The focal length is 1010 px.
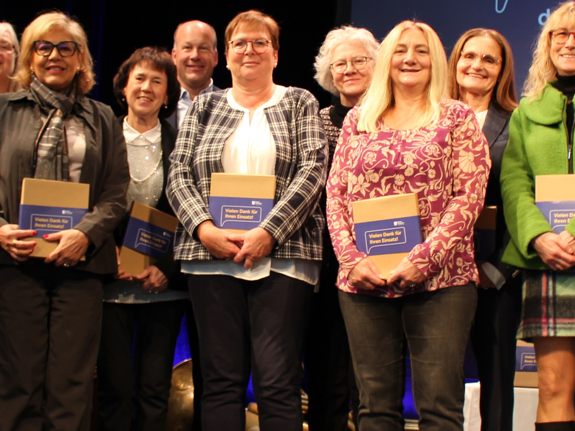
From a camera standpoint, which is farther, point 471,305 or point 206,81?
point 206,81

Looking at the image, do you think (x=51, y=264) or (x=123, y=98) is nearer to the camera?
(x=51, y=264)

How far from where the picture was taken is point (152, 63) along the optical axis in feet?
11.3

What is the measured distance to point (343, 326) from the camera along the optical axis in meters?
3.14

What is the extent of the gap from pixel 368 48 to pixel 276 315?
1.00 m

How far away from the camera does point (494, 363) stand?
9.67 ft

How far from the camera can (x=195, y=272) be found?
3005mm

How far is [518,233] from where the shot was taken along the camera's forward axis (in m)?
2.73

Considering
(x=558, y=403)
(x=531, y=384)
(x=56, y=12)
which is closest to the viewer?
(x=558, y=403)

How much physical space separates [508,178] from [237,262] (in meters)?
0.80

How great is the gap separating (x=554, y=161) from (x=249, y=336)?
102 centimetres

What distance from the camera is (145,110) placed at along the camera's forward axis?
3.49 meters

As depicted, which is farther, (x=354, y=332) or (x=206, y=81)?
(x=206, y=81)

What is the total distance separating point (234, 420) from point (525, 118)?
1.22 metres

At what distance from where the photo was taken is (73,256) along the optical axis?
2.95m

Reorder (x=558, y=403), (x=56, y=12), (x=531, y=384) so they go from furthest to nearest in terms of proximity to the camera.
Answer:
(x=531, y=384)
(x=56, y=12)
(x=558, y=403)

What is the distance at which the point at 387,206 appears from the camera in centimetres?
266

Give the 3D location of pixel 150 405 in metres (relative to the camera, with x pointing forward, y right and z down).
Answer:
(3.32, -0.45, 0.63)

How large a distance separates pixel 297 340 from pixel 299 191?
0.43 metres

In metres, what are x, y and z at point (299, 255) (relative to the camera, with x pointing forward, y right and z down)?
(2.92, 0.04, 0.12)

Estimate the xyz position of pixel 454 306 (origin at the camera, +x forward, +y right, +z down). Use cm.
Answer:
(268, 45, 24)

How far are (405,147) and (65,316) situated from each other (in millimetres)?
1121

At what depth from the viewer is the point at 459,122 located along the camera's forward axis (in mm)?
2772
